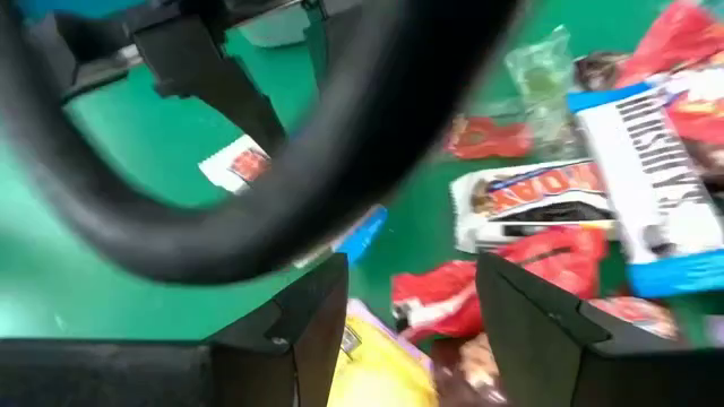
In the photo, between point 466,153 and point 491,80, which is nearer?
point 466,153

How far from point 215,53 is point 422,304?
125 millimetres

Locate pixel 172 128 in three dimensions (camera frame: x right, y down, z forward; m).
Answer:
(-0.145, -0.059, 0.273)

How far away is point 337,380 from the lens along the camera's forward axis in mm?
160

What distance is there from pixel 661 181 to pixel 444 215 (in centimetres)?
9.0

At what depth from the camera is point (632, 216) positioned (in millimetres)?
144

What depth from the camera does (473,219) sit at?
0.543 feet

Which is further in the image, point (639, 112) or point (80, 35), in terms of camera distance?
point (639, 112)

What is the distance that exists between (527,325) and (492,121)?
0.148 meters

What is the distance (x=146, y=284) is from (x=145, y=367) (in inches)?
8.32

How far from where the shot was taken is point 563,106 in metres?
0.184

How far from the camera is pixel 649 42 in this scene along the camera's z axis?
0.176 metres

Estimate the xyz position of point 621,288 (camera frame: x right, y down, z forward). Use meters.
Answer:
(0.106, 0.034, 0.149)

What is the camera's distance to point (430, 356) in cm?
15.9

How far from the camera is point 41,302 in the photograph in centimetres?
23.0

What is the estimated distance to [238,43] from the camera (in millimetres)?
302

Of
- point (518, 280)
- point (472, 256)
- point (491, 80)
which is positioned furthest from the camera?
point (491, 80)

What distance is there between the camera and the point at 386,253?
0.188m

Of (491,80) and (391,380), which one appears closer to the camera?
(391,380)

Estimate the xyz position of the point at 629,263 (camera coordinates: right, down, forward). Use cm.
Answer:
(10.3, 2.2, 14.2)

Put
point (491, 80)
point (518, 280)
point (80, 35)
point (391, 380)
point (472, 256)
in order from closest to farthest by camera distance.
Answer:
1. point (518, 280)
2. point (80, 35)
3. point (391, 380)
4. point (472, 256)
5. point (491, 80)

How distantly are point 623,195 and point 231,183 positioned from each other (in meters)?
0.206

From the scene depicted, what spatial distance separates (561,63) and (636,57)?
0.034m
